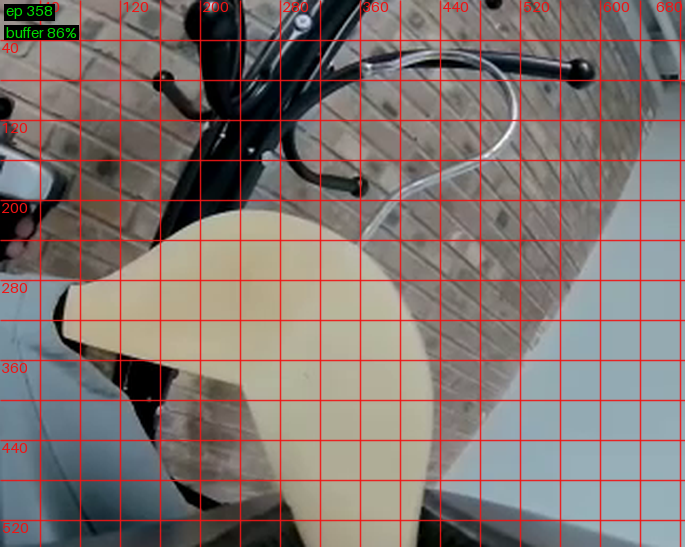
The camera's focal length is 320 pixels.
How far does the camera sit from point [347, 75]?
221 mm
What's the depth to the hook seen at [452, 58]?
196 mm
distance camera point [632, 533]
475 mm
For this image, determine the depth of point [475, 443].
966 mm
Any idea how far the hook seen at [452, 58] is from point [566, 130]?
868 mm
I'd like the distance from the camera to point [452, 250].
748 mm
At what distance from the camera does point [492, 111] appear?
699 mm
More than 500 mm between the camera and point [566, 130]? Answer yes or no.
yes
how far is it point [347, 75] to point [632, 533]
1120 mm
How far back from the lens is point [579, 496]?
642 mm
